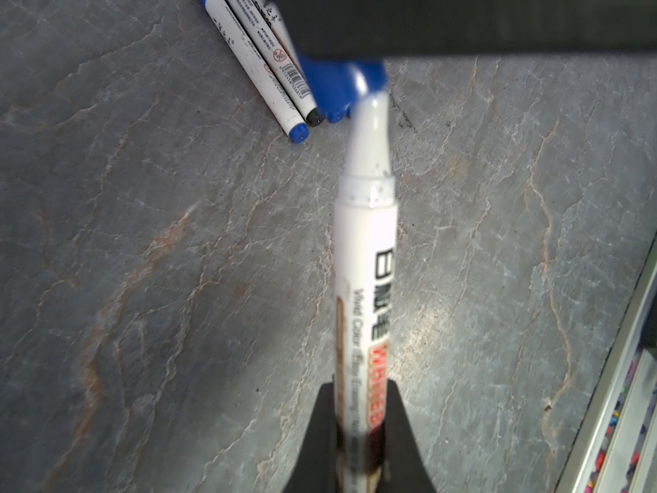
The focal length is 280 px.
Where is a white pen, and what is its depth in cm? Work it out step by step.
Pixel: (364, 265)
Edge pixels: (334, 281), (392, 284)
Size in the image = sqrt((392 - 334)^2 + (284 - 281)^2) = 58 px
Physical size ≈ 1.2 cm
Distance = focal length * physical size / size in the image = 280 * 1.2 / 58 = 5.8 cm
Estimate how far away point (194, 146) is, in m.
0.173
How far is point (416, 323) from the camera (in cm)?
18.9
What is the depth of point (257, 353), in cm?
16.1
